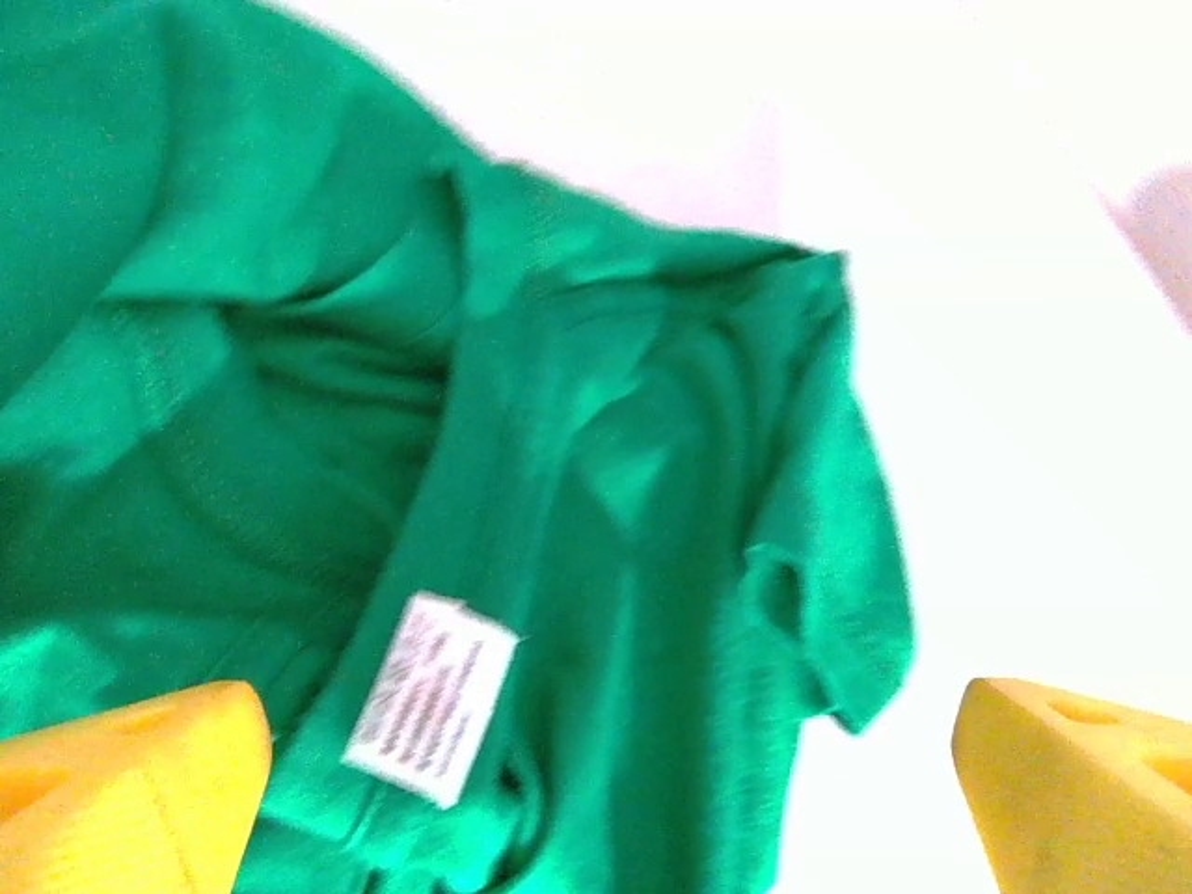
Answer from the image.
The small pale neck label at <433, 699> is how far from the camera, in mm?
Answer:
~126 mm
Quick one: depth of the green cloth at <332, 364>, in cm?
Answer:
~18.0 cm
